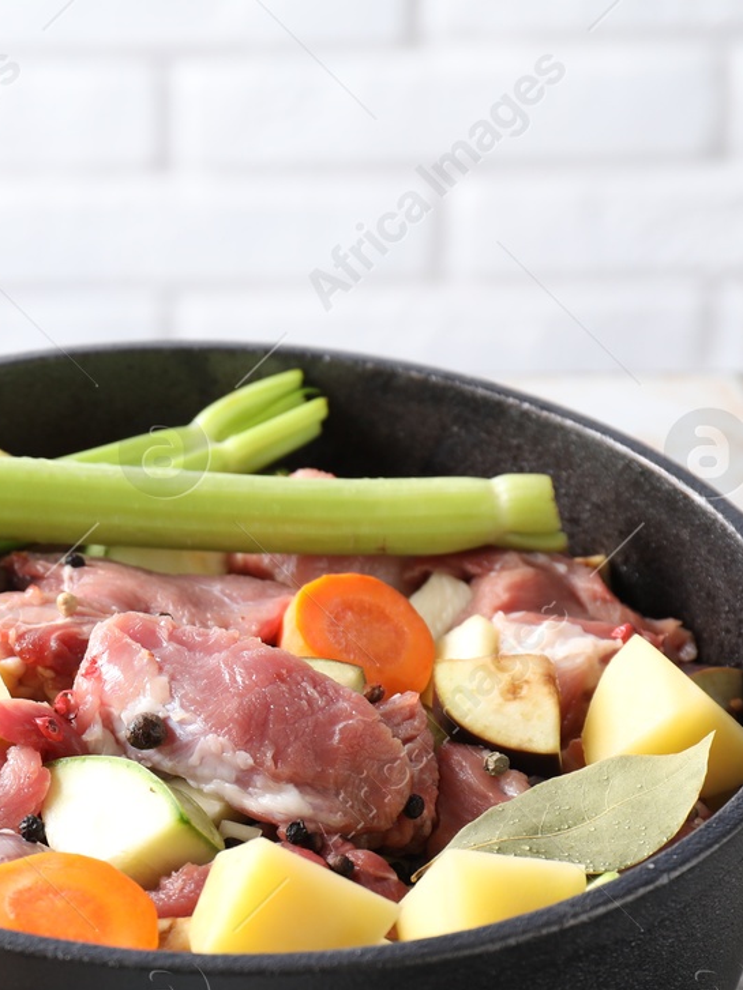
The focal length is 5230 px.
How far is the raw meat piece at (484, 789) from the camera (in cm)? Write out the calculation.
Opposite edges: (442, 744), (442, 850)
Physical size ≈ 2.1 cm
Size in pixels = 850 − 744 = 106 px
Distance from the camera = focal length × physical size ÷ size in pixels = 5230 × 2.1 ÷ 106 = 103.6 cm
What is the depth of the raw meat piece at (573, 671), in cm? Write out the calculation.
Opposite edges: (495, 626), (629, 626)
Physical size ≈ 2.7 cm
Size in pixels = 629 − 495 = 134 px
Distance from the camera = focal length × physical size ÷ size in pixels = 5230 × 2.7 ÷ 134 = 105.4 cm
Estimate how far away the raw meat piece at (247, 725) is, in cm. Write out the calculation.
Opposite edges: (83, 655), (415, 794)
Physical size ≈ 7.0 cm
Size in pixels = √((415 − 83)² + (794 − 655)²) = 360 px
Distance from the camera = focal length × physical size ÷ size in pixels = 5230 × 7.0 ÷ 360 = 101.7 cm
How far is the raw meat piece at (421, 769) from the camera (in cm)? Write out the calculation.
Opposite edges: (410, 692), (399, 853)
Physical size ≈ 3.2 cm
Size in pixels = √((410 − 399)² + (853 − 692)²) = 161 px
Distance from the camera = focal length × physical size ÷ size in pixels = 5230 × 3.2 ÷ 161 = 104.0 cm
